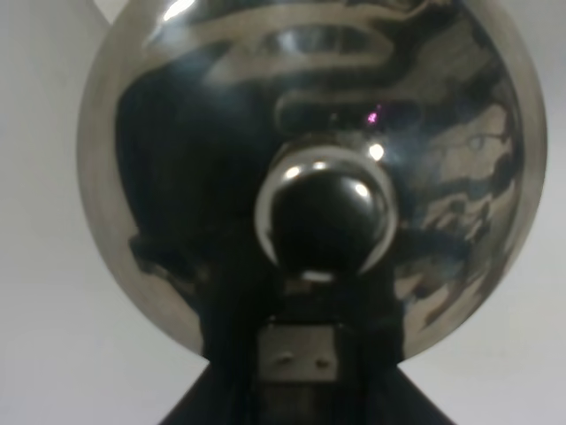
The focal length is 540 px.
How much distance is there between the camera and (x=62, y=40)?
1.000 ft

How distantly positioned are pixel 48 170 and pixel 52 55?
0.064 metres

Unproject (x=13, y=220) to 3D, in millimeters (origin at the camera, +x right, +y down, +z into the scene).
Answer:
(-144, 7, 293)

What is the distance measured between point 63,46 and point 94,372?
190 millimetres

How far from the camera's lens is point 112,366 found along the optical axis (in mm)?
330

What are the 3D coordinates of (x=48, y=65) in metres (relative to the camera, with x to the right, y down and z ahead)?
(-0.129, -0.079, 0.300)

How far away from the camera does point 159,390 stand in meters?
0.347

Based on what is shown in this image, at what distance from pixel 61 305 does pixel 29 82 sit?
0.413 feet

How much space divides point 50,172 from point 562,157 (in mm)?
254

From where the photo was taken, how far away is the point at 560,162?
20.9 centimetres

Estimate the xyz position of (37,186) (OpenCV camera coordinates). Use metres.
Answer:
(-0.134, -0.012, 0.299)

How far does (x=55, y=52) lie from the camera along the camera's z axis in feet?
0.992

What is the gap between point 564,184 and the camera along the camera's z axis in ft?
0.701

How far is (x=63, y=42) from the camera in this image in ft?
1.000

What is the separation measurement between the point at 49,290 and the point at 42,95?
109 millimetres

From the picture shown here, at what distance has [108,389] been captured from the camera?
0.330 metres

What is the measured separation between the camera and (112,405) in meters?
0.331
